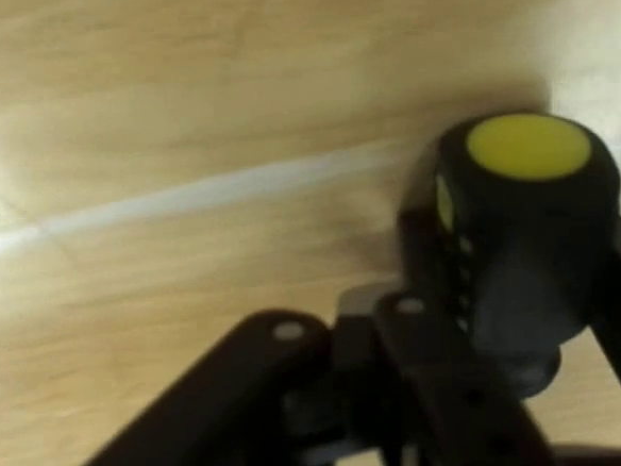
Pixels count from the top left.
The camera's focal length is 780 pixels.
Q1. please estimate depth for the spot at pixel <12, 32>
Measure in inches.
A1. 6 inches

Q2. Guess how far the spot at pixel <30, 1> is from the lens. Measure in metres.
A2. 0.14 metres

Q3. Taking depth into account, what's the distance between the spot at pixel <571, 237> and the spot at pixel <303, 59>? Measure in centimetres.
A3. 6 centimetres

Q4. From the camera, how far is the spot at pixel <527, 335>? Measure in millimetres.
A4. 148 millimetres

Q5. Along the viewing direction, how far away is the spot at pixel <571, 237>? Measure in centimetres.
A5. 14 centimetres

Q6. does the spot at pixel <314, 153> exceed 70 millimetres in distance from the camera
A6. yes

